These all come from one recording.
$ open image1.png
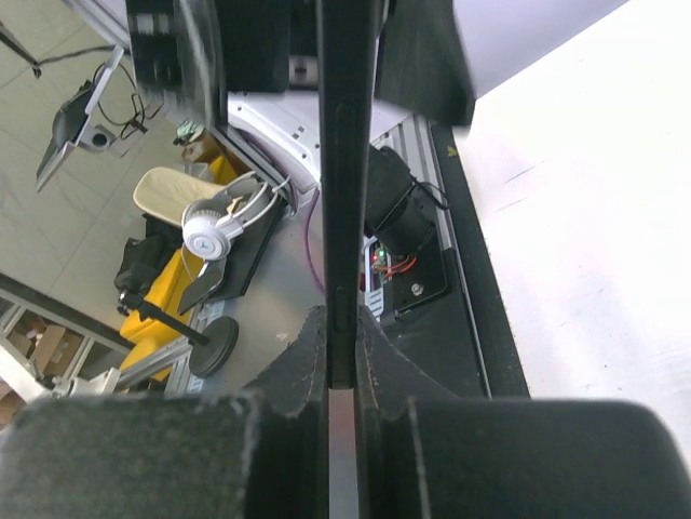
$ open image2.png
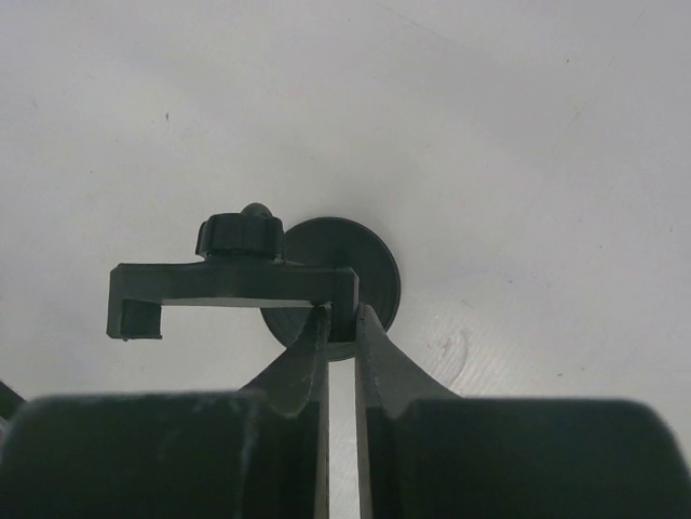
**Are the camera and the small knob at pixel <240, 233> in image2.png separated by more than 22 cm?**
No.

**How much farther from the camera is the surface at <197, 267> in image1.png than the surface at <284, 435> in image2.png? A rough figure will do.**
96 cm.

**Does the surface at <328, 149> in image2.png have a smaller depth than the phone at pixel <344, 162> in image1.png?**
No.

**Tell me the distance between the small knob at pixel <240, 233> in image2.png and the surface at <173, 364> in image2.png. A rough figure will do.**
Roughly 25 cm.

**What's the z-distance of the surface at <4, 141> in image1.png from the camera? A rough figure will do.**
Roughly 229 cm.

